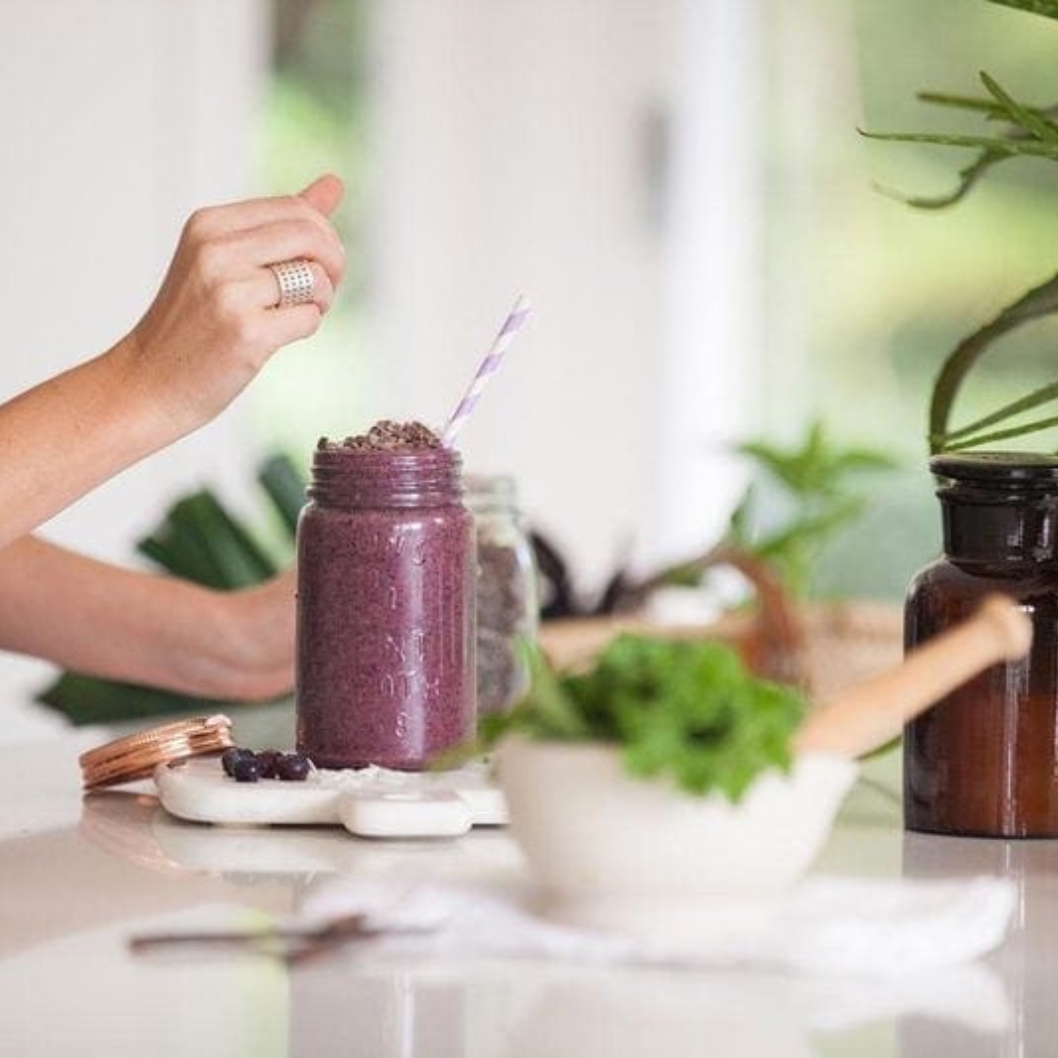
The segment joining the mason jar at pixel <384, 608> and the amber glass bottle at pixel <1011, 703> has a length of 26 cm.
The white cloth napkin sits 117 cm from the camera.
From where the picture was taken, pixel <443, 616> is about 147 cm away.
The white bowl appears at a camera distance of 115 cm.
The depth of the mason jar at pixel <384, 608> is 146 cm.
Relative to the camera, pixel <215, 318> sits at a depth of 141 cm.
The distance from the camera to the amber glass bottle is 138 cm.
The distance from the camera to pixel <1033, 757> is 139 cm.
